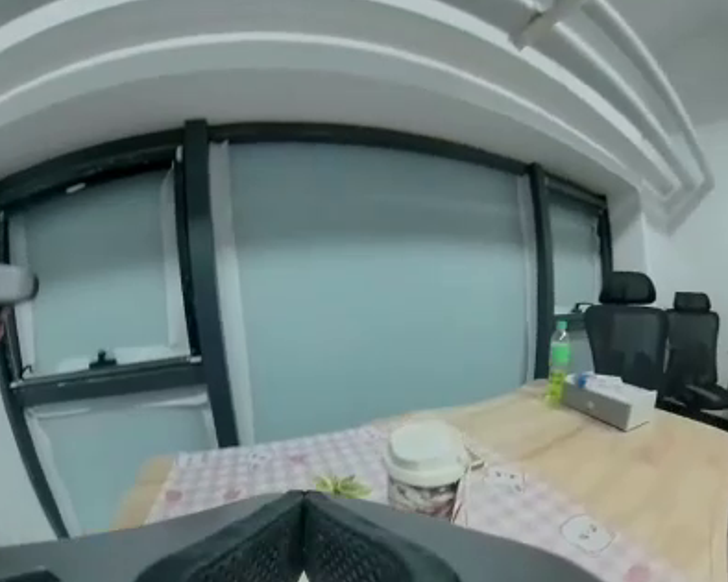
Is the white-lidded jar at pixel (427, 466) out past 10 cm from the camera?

yes

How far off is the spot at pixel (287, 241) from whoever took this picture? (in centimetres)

Looks like 104 cm.

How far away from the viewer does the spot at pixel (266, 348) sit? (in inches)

Approximately 39 in.

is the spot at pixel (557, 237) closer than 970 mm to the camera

no

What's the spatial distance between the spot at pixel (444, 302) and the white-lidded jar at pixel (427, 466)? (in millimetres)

Best guess: 1114 mm.

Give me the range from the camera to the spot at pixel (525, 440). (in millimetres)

The spot at pixel (525, 440) sits about 554 mm away.

